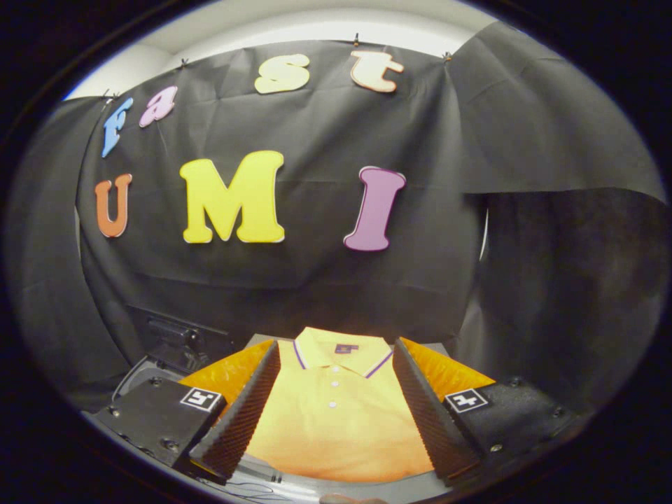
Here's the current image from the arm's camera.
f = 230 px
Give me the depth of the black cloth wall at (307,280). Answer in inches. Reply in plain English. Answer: The distance between the lens and the black cloth wall at (307,280) is 28.4 in.
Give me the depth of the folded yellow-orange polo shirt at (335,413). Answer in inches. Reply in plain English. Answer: The distance between the lens and the folded yellow-orange polo shirt at (335,413) is 7.7 in.
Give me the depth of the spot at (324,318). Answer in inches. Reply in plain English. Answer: The distance between the lens and the spot at (324,318) is 30.0 in.
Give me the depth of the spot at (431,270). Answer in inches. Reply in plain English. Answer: The distance between the lens and the spot at (431,270) is 26.1 in.
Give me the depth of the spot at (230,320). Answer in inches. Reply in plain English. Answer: The distance between the lens and the spot at (230,320) is 29.6 in.
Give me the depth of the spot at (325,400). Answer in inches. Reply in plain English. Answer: The distance between the lens and the spot at (325,400) is 8.5 in.
